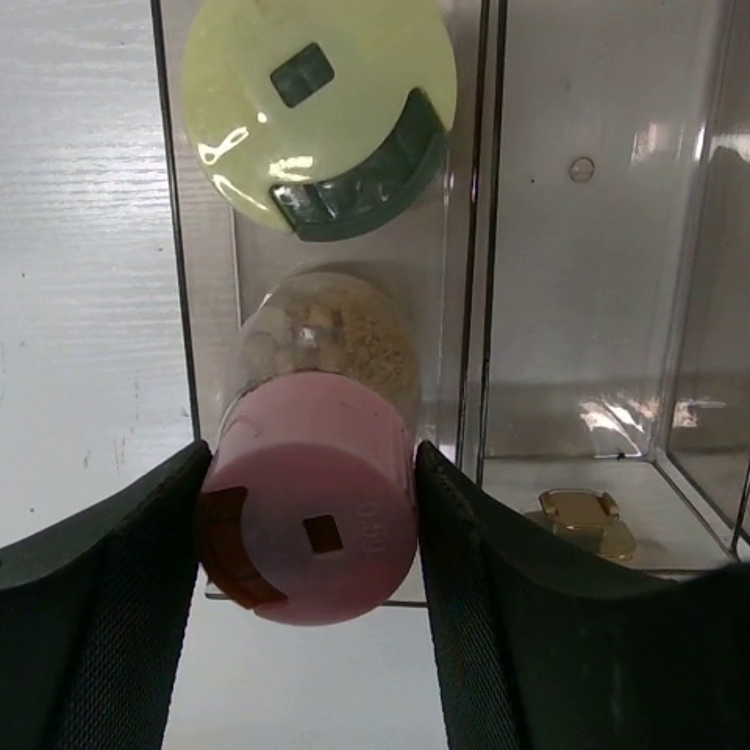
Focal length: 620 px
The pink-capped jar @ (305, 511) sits 0.03 m from the gripper's fingertips.
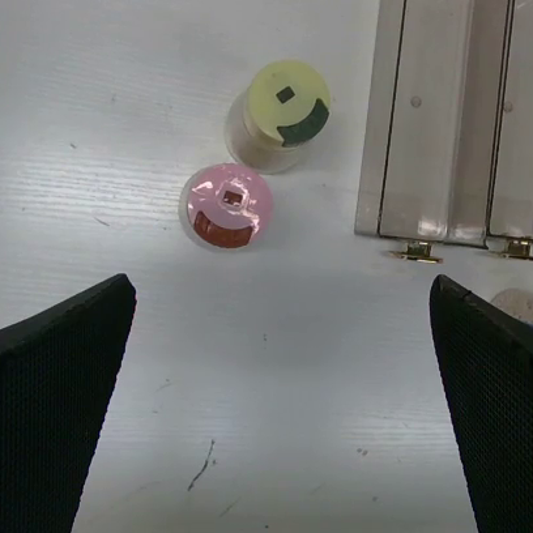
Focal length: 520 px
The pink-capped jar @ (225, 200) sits 0.14 m from the gripper's fingertips.
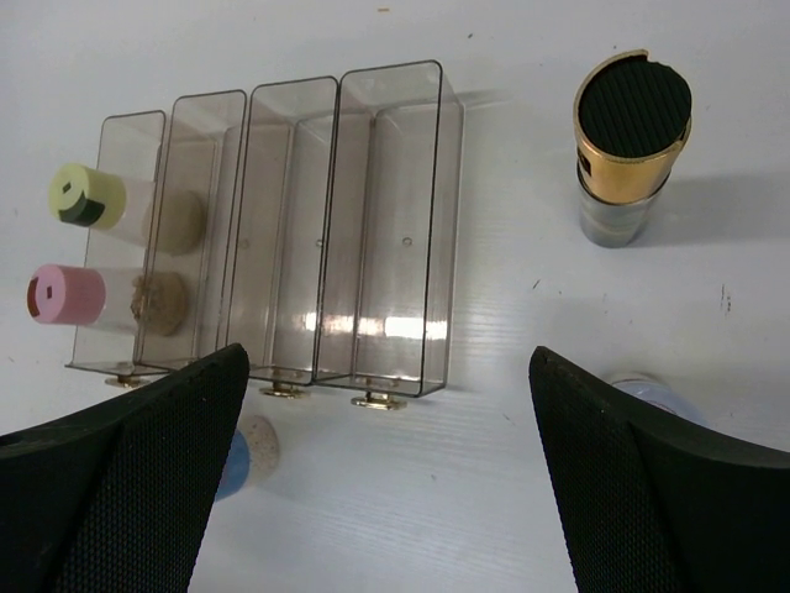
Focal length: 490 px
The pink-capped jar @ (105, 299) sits 0.33 m from the gripper's fingertips.
